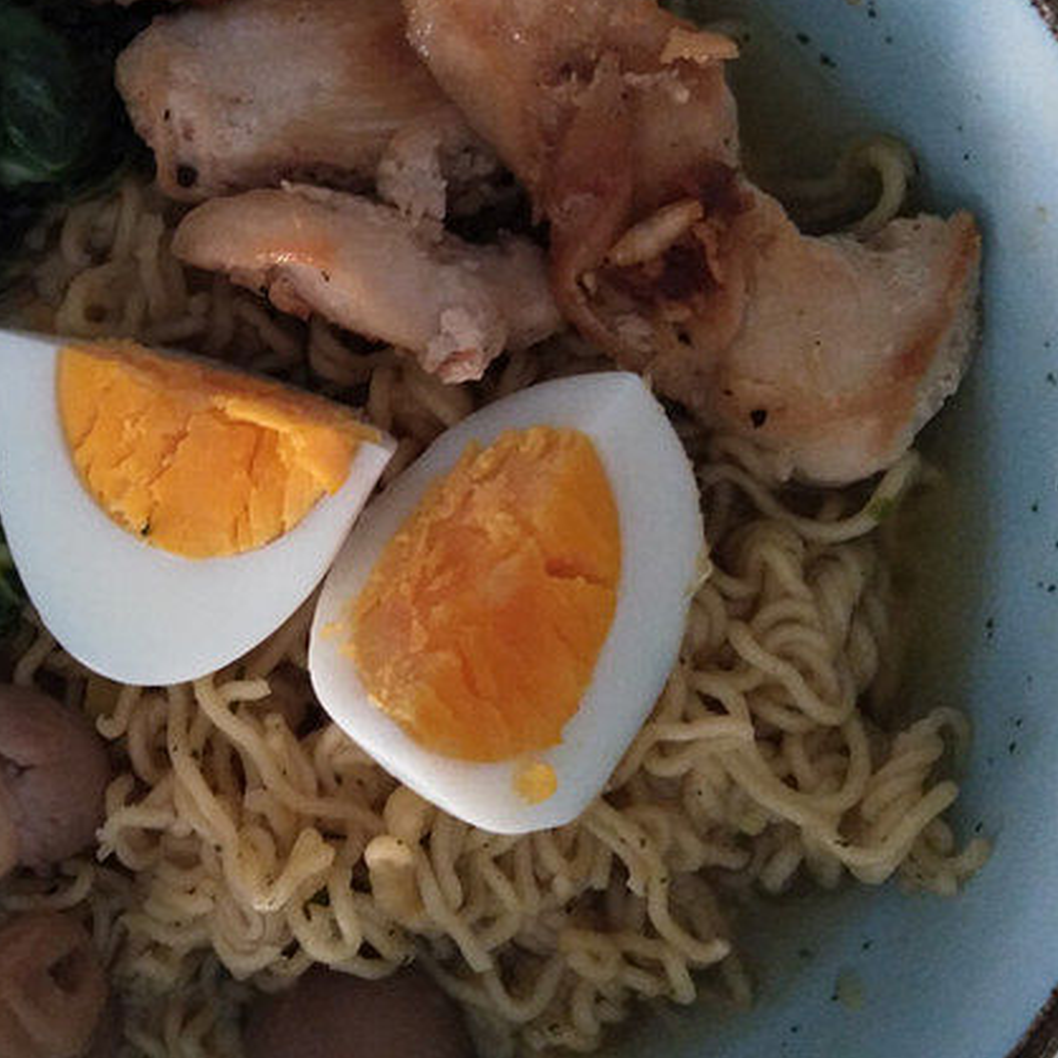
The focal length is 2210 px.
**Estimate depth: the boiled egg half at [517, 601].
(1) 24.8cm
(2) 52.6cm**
1

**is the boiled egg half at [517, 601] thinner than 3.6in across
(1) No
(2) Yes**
2

